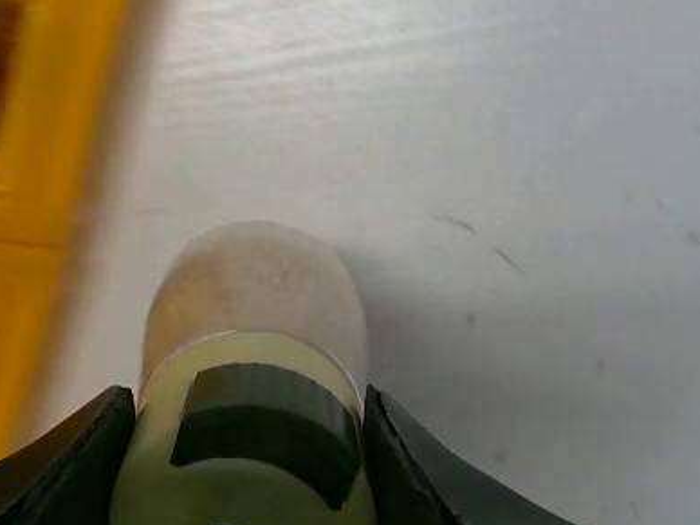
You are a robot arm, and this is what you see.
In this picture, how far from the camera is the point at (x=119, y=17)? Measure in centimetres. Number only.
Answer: 23.3
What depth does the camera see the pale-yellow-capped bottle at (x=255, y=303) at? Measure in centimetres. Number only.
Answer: 14.5
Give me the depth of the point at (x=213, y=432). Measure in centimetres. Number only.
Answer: 10.7
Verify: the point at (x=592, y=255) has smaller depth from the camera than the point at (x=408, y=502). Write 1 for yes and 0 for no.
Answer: 0
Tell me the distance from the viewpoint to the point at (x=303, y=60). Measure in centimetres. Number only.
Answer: 26.0
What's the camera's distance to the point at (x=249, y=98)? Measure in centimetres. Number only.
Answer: 26.2
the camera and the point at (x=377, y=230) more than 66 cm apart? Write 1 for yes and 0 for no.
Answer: 0
